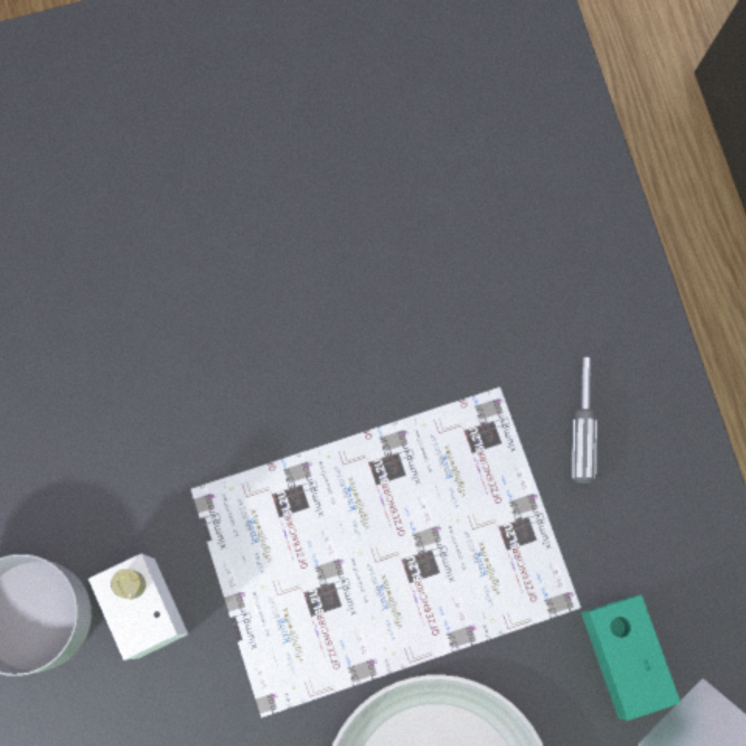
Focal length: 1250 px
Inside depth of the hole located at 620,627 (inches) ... 0.9
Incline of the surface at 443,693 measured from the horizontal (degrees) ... 31
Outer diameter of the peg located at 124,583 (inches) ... 0.9
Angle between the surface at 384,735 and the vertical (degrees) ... 89
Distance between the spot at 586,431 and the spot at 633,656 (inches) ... 7.9
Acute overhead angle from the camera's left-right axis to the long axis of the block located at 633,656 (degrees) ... 72
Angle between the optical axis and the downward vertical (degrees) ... 12
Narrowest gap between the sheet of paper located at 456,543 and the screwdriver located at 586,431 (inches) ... 1.3
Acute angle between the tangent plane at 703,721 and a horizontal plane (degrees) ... 36
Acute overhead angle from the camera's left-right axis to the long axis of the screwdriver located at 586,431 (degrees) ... 87
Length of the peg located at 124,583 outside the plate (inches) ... 1.3
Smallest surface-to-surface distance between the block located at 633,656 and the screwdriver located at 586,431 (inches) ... 4.1
